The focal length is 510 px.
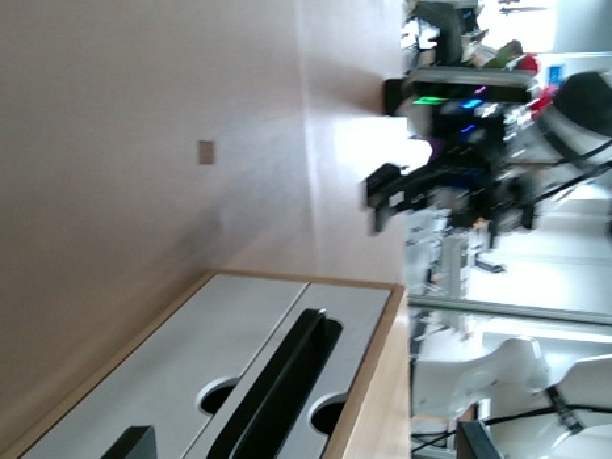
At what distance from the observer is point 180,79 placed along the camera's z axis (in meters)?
0.478

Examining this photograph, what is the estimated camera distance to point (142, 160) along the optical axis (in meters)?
0.435

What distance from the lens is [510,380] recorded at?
90.3 centimetres

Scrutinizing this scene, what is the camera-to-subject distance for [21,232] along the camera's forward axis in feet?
1.088

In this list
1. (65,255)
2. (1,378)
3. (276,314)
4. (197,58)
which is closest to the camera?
(1,378)

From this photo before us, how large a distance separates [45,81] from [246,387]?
24.3 centimetres

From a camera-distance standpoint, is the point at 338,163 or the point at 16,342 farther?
the point at 338,163

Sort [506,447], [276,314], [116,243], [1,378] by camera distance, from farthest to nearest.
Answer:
[506,447], [276,314], [116,243], [1,378]

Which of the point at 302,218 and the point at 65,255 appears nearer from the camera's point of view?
the point at 65,255

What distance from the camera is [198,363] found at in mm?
389

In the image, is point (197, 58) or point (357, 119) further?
point (357, 119)

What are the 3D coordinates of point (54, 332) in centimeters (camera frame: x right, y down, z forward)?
(-17.2, 7.1, 35.8)

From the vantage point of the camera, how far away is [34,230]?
34.1 centimetres

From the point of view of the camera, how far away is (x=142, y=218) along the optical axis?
43.9 centimetres

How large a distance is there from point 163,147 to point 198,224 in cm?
9.2

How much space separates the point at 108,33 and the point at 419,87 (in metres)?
0.351

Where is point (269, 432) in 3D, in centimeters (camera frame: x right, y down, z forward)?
(-2.1, 12.2, 30.4)

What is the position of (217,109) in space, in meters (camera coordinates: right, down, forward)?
(-0.091, -0.125, 0.539)

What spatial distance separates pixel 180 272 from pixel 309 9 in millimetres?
471

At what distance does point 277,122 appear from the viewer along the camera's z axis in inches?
26.79

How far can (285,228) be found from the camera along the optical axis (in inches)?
28.47

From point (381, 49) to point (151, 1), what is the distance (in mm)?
871

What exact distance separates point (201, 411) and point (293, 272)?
422 millimetres
